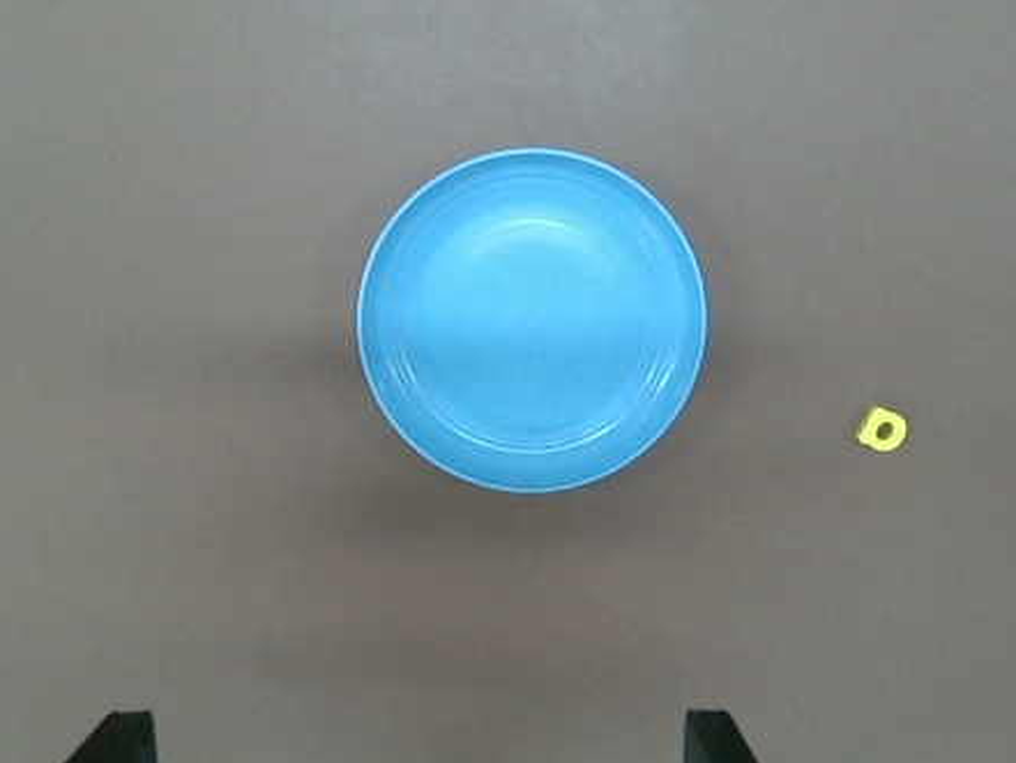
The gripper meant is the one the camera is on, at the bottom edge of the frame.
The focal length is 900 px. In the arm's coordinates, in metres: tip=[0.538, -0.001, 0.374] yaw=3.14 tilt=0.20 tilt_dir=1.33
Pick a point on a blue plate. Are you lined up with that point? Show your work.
Blue plate: at (531, 291)
Spot straight below the gripper: (491, 321)
Offset right in the picture ≈ 0.024 m
Offset up in the picture ≈ 0.017 m
Picture right, in the arm's axes = (cos(yaw), sin(yaw)) = (cos(3.14), sin(3.14)) = (-1.000, 0.002)
Picture up, in the arm's axes = (-sin(yaw), cos(yaw)) = (-0.002, -1.000)
Move = offset right · picture right + offset up · picture up = 0.024 · (-1.000, 0.002) + 0.017 · (-0.002, -1.000) = (-0.024, -0.017) m
Target = tip + move = (0.538, -0.001) + (-0.024, -0.017) = (0.514, -0.018) m
Distance to move = √((-0.024)² + (-0.017)²) = 0.029 m
Lined up (within 0.02 m)? 0.029 ≥ 0.02, so no
